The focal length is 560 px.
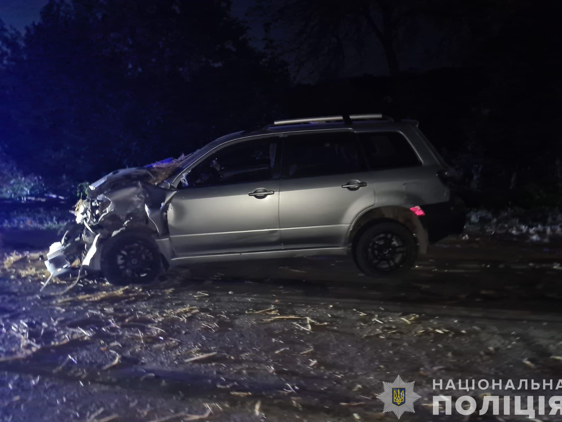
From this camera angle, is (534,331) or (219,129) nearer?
(534,331)

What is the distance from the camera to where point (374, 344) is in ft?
16.0

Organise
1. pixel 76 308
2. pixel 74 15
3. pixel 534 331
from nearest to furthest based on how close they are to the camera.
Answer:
pixel 534 331 < pixel 76 308 < pixel 74 15

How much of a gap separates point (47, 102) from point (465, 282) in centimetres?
1217

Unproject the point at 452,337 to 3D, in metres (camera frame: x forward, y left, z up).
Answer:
(4.94, -1.51, -1.11)

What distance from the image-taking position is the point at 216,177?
6885 mm

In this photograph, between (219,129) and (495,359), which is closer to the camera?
(495,359)

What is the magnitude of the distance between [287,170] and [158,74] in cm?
856

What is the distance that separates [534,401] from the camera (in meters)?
3.87

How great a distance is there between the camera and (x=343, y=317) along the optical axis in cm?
556

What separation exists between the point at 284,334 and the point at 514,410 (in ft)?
6.88

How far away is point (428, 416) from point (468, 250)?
488cm

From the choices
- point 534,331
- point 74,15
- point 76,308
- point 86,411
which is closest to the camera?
point 86,411

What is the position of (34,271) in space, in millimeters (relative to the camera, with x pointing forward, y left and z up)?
(7861, 3439, -847)

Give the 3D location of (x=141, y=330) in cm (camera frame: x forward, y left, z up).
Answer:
(543, 134, -115)

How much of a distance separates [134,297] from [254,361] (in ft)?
7.76

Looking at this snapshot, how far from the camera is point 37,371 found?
4619 millimetres

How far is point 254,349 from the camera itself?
4.88 meters

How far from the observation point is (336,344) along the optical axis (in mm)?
4908

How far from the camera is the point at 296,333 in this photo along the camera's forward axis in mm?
5195

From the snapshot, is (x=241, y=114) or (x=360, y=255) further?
(x=241, y=114)

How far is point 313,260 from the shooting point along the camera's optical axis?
7.99 meters

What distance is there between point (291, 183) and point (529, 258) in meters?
3.55
